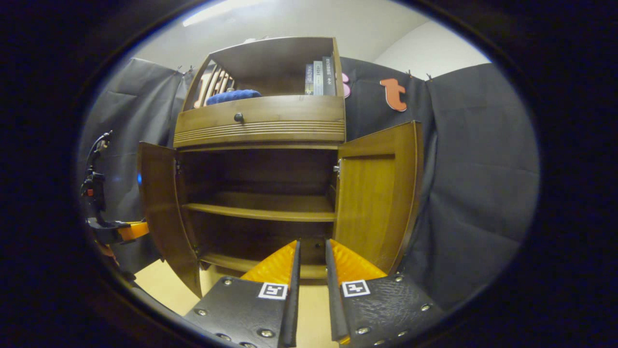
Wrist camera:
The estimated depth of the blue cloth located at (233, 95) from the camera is 36.4 cm.
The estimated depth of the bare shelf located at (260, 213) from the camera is 43.6 cm.
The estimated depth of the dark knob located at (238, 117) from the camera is 33.6 cm.
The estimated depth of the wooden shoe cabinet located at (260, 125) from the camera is 35.1 cm.
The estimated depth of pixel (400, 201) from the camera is 13.7 cm.
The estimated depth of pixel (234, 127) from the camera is 34.9 cm.
